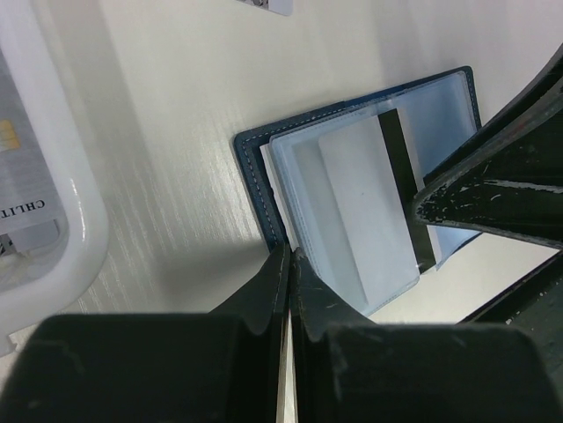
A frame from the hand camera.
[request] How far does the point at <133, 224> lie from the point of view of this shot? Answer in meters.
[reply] 0.125 meters
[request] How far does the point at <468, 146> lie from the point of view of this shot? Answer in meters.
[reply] 0.161 meters
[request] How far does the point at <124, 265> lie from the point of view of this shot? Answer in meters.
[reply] 0.125 meters
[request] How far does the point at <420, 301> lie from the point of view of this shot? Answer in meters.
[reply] 0.201 meters
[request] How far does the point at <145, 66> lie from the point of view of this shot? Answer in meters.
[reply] 0.125 meters
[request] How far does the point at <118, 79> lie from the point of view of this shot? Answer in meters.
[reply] 0.121 meters
